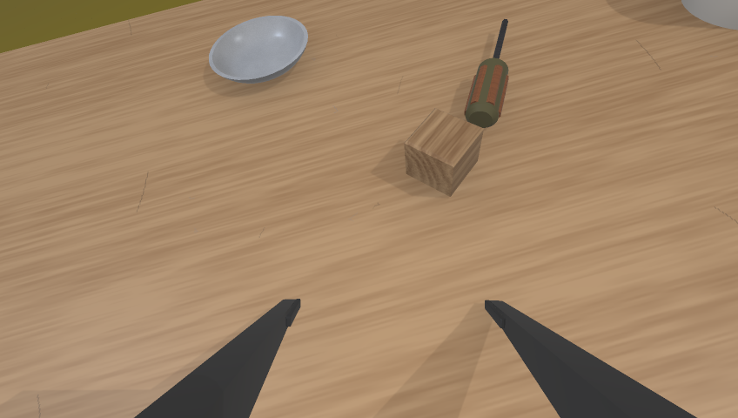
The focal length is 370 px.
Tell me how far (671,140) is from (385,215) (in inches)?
6.70

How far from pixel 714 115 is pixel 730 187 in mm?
53

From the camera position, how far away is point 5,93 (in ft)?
1.066

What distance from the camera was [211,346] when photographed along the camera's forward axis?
0.599 ft

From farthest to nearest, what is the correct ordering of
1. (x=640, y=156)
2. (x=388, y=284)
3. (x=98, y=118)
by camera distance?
(x=98, y=118) → (x=640, y=156) → (x=388, y=284)

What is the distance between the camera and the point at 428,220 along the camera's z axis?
0.204m

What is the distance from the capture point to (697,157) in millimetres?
203

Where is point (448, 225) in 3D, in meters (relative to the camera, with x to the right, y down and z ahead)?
(0.044, 0.009, 0.200)

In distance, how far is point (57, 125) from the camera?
291mm

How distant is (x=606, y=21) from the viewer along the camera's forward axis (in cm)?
27.2

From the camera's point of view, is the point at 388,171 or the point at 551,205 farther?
the point at 388,171

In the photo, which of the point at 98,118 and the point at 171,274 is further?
the point at 98,118

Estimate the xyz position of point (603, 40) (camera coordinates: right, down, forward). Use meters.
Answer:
(0.168, -0.121, 0.261)

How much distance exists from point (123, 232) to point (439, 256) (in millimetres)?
194

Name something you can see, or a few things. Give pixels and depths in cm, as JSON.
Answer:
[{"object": "bowl", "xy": [258, 49], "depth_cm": 30.4}, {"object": "cube", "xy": [442, 151], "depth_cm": 18.9}, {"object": "screwdriver", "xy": [488, 88], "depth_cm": 22.2}]

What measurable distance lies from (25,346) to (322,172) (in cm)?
18.5

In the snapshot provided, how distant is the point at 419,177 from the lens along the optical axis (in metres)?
0.214

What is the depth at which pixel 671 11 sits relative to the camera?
0.879 ft
